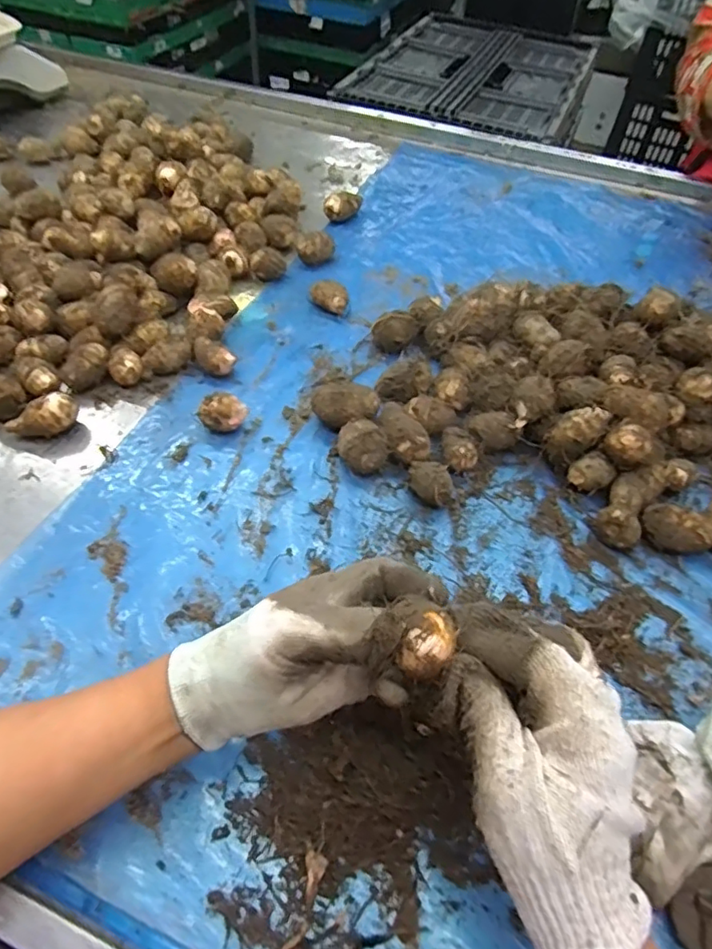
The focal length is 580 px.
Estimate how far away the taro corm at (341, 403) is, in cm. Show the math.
Edges: (311, 405), (379, 405)
Real size ~ 6.3 cm
Apparent size = 379 - 311 = 68 px
Depth = focal length * real size / apparent size = 580 * 6.3 / 68 = 53.7 cm
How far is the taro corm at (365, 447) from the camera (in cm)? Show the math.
Edges: (363, 418), (363, 475)
Real size ~ 5.0 cm
Apparent size = 475 - 418 = 57 px
Depth = focal length * real size / apparent size = 580 * 5.0 / 57 = 50.9 cm
